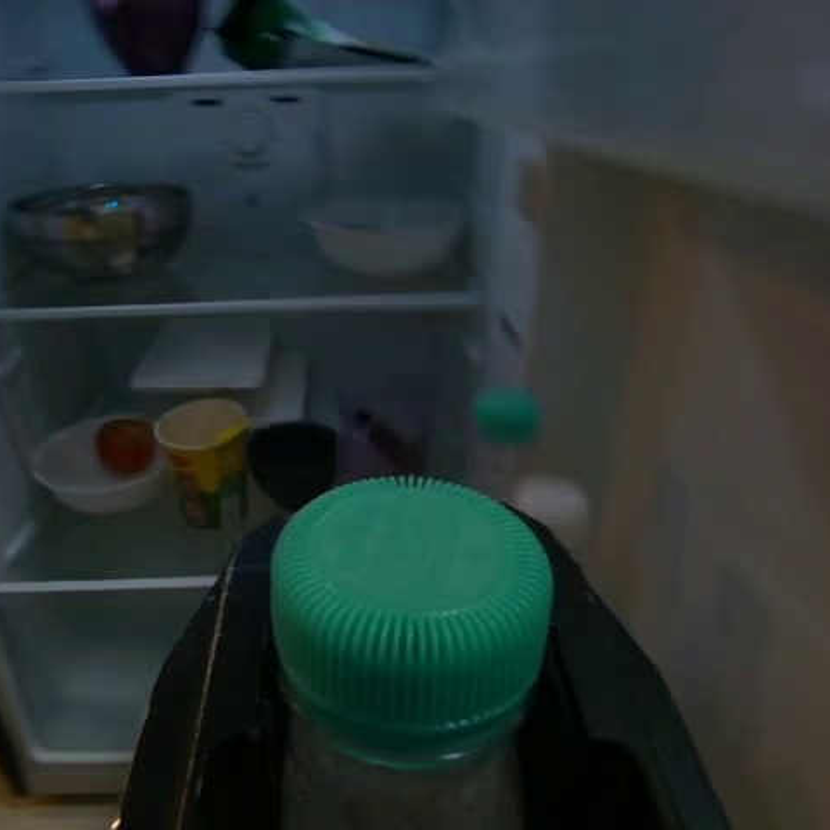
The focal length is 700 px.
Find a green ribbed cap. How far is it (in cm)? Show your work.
Pixel: (412, 587)
Edges: (274, 615), (549, 615)
Size in pixels = 549 - 274 = 275 px
Real size ≈ 2.6 cm
Distance from the camera = focal length * real size / size in pixels = 700 * 2.6 / 275 = 6.6 cm
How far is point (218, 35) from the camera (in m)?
0.582
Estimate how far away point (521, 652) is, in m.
0.063
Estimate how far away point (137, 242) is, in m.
0.660
